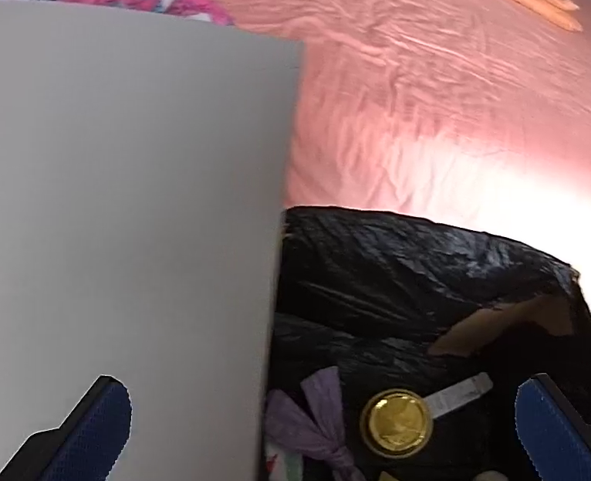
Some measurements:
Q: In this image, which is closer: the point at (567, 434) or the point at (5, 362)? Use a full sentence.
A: Between the point at (567, 434) and the point at (5, 362), the one more in the foreground is the point at (567, 434).
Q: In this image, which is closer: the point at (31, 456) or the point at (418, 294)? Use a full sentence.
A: Between the point at (31, 456) and the point at (418, 294), the one more in the foreground is the point at (31, 456).
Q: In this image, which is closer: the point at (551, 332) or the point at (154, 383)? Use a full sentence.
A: Between the point at (551, 332) and the point at (154, 383), the one more in the foreground is the point at (154, 383).
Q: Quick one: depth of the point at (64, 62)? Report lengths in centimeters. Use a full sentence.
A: The distance between the lens and the point at (64, 62) is 30.4 cm.
